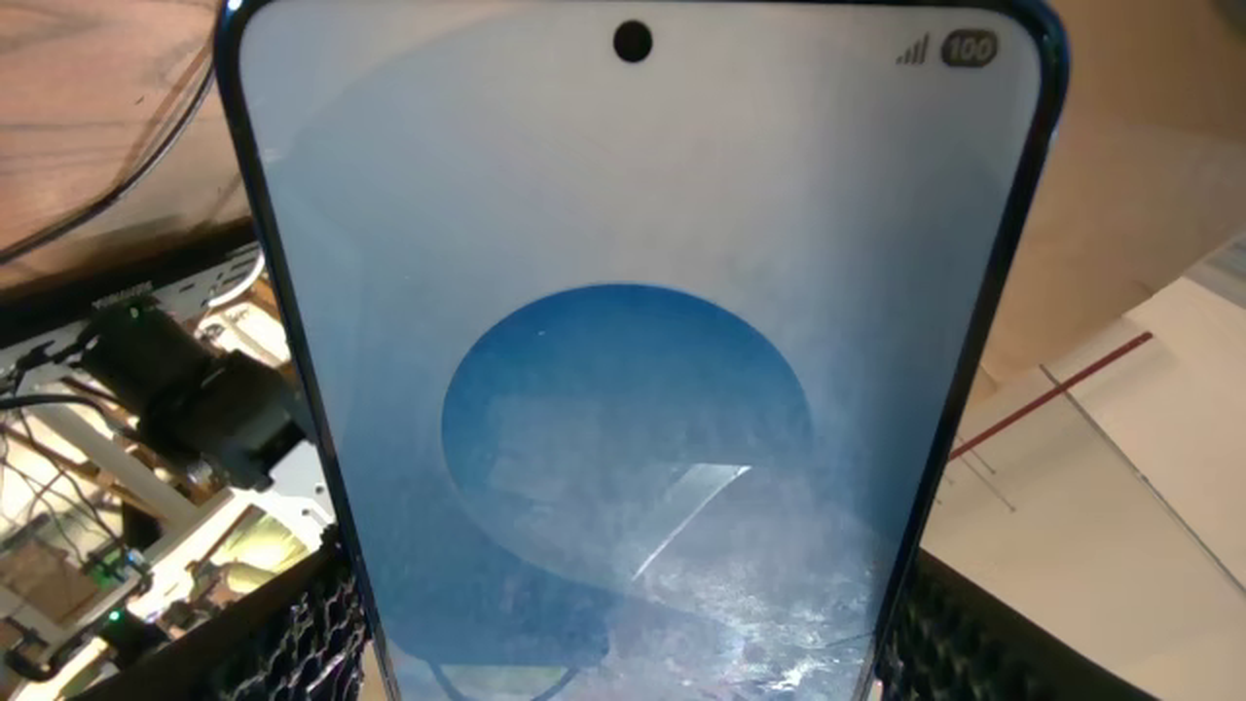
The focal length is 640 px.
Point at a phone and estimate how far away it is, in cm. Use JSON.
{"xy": [643, 217], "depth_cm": 6.5}
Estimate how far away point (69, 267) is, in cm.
40.1
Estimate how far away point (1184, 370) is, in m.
2.574
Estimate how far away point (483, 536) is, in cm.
8.4
